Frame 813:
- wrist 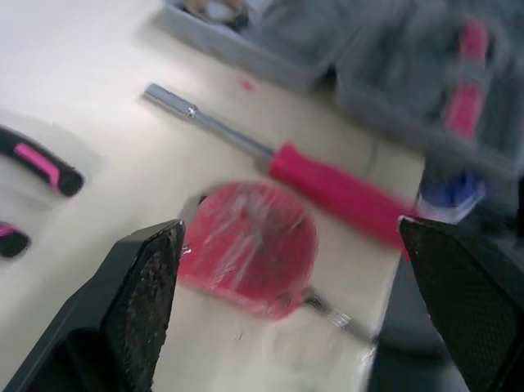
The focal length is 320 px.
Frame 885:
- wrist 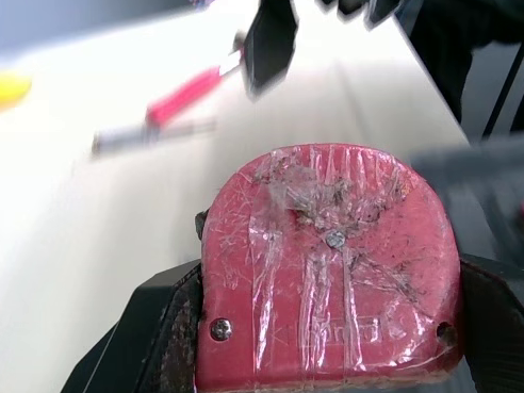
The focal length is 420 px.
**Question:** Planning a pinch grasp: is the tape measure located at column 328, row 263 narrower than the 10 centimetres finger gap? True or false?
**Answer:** true

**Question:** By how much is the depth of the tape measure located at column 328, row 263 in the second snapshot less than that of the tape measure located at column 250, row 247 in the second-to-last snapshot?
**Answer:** 4.8 centimetres

